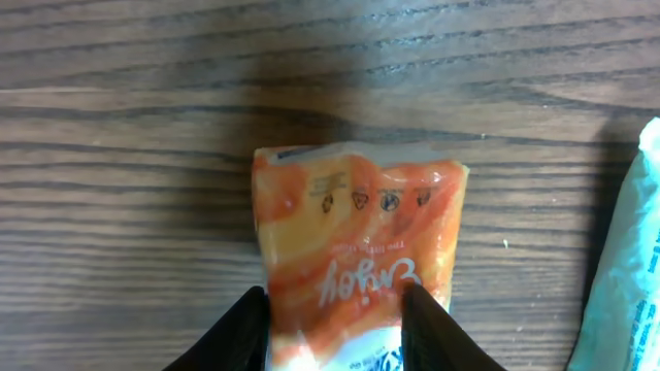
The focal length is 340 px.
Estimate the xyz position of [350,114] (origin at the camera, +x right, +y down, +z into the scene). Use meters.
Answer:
(0.005, -0.021, 0.097)

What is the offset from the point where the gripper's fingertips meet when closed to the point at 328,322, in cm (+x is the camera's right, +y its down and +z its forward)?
(0.0, 0.0, -1.1)

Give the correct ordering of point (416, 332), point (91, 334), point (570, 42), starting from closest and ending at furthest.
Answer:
point (416, 332) → point (570, 42) → point (91, 334)

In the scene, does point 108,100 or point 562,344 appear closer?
point 108,100

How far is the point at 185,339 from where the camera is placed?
0.393 feet

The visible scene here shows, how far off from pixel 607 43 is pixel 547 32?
18 millimetres

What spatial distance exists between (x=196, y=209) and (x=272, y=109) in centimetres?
4.0

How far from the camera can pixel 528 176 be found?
0.343 feet

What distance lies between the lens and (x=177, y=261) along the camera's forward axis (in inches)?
4.34

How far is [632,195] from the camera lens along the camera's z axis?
0.097m

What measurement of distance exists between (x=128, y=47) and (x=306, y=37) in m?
0.049

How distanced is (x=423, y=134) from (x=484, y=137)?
0.019m

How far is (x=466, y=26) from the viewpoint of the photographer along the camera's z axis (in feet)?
0.298

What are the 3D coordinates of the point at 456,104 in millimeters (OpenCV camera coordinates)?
(36, -24, 97)

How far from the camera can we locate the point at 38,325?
0.382 ft

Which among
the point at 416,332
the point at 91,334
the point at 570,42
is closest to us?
the point at 416,332

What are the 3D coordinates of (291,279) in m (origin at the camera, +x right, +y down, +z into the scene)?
(-0.010, 0.023, 0.083)

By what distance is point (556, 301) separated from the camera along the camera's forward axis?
120 millimetres

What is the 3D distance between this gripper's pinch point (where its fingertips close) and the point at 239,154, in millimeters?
51

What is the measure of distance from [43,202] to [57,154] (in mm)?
17

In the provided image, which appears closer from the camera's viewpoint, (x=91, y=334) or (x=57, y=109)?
(x=57, y=109)

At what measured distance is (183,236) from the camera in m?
0.107

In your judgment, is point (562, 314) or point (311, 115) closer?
point (311, 115)

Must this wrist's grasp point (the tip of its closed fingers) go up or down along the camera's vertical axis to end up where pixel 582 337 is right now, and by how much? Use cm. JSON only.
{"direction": "down", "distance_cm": 2.2}

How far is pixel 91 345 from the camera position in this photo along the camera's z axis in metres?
0.120

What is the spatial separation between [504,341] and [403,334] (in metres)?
0.072

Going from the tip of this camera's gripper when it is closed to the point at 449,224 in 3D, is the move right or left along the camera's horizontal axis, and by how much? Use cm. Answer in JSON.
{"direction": "right", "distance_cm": 3.1}
